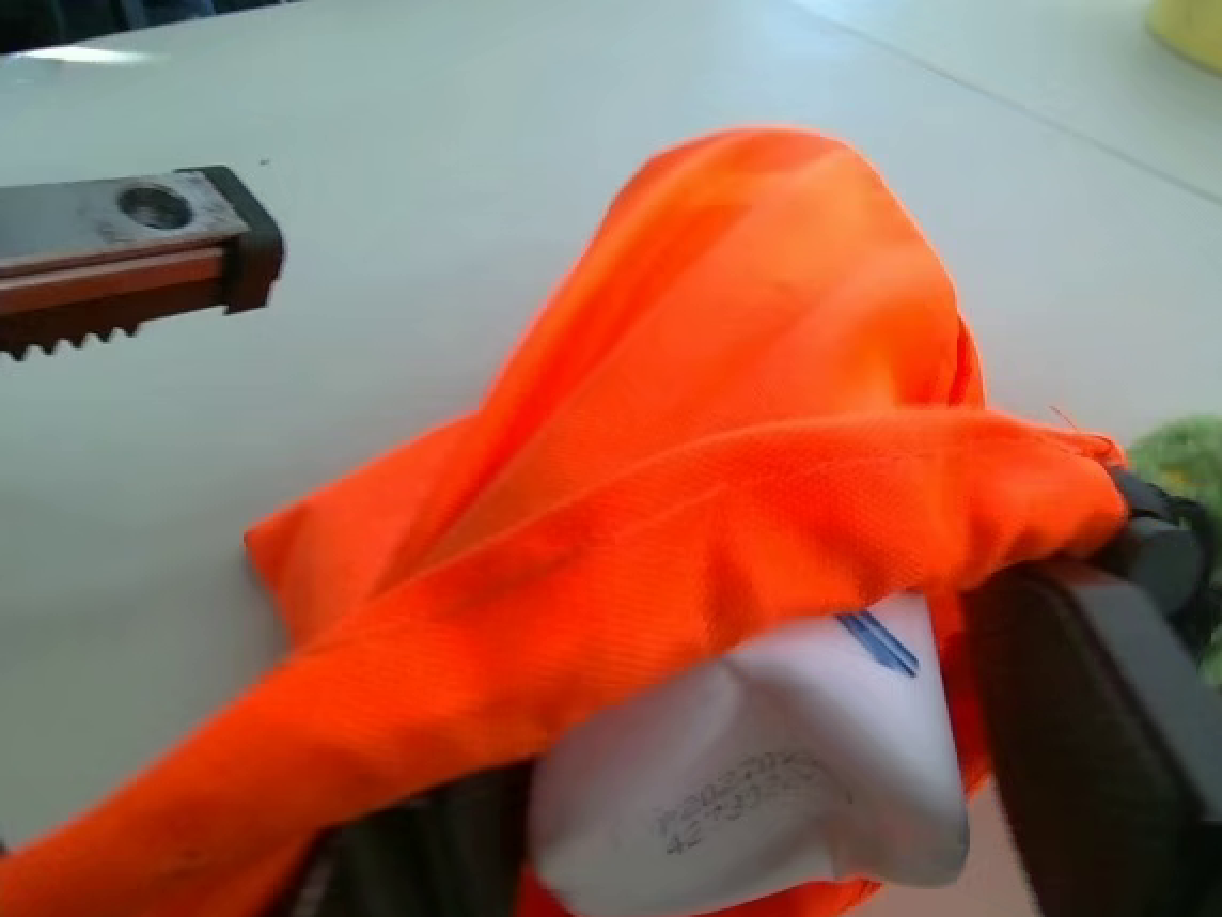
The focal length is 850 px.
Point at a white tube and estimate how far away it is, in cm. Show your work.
Pixel: (748, 781)
Endpoints: (528, 818), (951, 733)
Span in the image = √((951 - 528)² + (818 - 733)²) = 431 px
Physical span ≈ 3.8 cm
Depth = focal length · physical span / span in the image = 850 · 3.8 / 431 = 7.5 cm
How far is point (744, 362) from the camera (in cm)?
8.7
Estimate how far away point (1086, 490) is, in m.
0.08
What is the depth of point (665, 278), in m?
0.10
